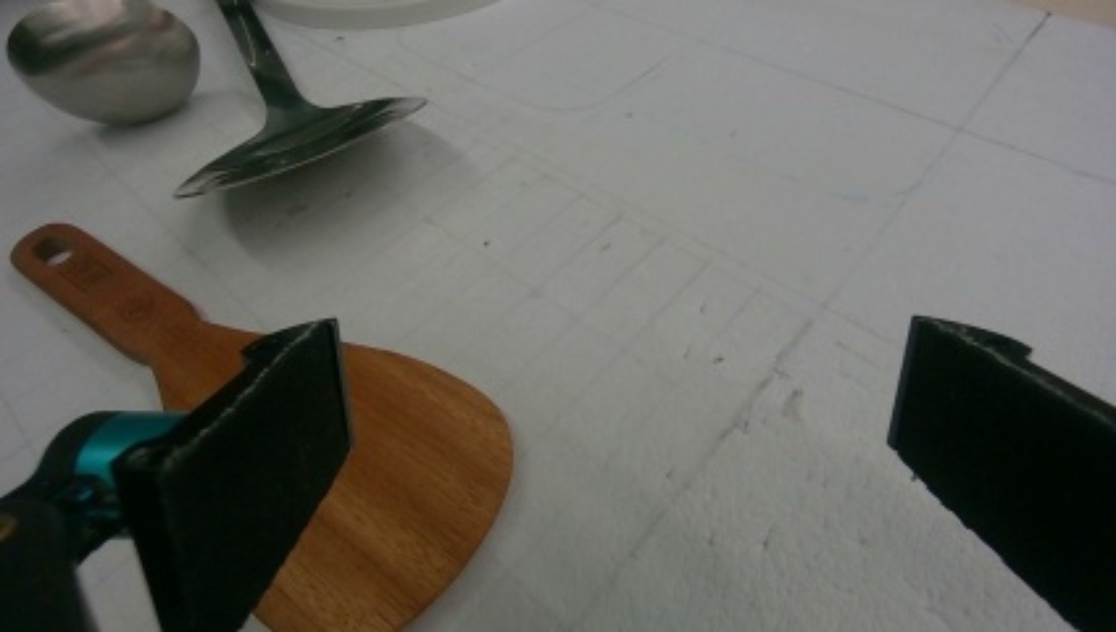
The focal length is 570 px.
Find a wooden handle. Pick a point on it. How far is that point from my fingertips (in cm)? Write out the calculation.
Where the fingertips would meet: at (603, 357), depth ≈ 11.2 cm
Wooden handle: at (103, 288), depth ≈ 19.7 cm
Ahead = object depth − fingertip depth = 19.7 − 11.2 = 8.5 cm
Right of the fingertips ≈ -16.7 cm
Down from the fingertips ≈ -1.8 cm
Distance = √(ahead² + right² + down²) = √(8.5² + (-16.7)² + (-1.8)²) = 18.8 cm
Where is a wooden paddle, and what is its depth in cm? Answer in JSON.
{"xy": [404, 517], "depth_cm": 14.2}
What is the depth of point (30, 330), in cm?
20.0
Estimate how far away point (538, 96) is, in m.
0.27
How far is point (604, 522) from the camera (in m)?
0.15
